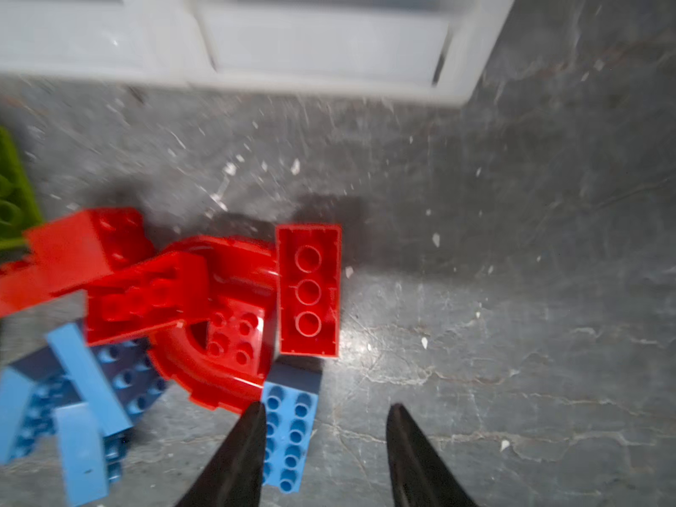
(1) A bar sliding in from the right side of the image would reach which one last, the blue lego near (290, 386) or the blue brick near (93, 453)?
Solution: The blue brick.
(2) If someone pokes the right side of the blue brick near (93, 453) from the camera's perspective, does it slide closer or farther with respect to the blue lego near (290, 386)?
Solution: Farther.
